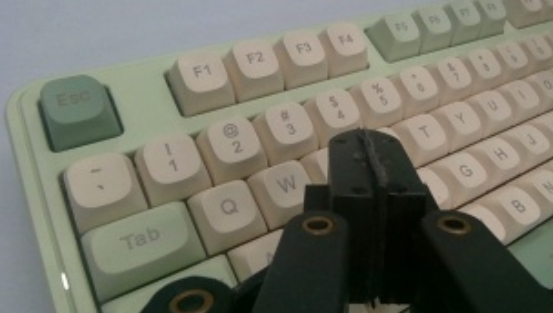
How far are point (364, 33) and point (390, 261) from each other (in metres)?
0.12

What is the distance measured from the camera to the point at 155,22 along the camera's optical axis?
0.646 feet

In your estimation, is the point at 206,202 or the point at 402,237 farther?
the point at 206,202

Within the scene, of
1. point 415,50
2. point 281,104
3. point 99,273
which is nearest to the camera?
point 99,273

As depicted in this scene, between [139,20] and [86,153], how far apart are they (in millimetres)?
100

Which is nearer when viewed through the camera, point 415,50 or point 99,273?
point 99,273

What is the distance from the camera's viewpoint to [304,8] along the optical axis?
0.22 metres

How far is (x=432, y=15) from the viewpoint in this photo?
0.542 ft

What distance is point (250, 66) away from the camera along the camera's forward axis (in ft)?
0.44

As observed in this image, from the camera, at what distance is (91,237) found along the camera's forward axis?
0.338 ft

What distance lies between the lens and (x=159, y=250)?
103 millimetres

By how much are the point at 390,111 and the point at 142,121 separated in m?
0.08

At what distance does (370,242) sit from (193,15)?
0.17 metres

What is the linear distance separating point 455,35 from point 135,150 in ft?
0.46

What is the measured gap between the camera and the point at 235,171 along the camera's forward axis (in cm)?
12.0

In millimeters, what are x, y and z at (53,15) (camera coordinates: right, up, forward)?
(-100, 64, 190)

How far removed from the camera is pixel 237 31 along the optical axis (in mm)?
202

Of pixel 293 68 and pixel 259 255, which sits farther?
pixel 293 68

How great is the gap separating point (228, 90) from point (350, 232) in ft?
0.24

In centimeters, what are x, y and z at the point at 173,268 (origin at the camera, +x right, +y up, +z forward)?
(-2.6, -2.9, 10.6)

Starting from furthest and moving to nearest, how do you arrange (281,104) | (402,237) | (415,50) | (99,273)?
(415,50)
(281,104)
(99,273)
(402,237)

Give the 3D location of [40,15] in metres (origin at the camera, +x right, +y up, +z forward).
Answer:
(-0.105, 0.063, 0.189)

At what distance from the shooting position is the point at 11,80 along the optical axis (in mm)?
168
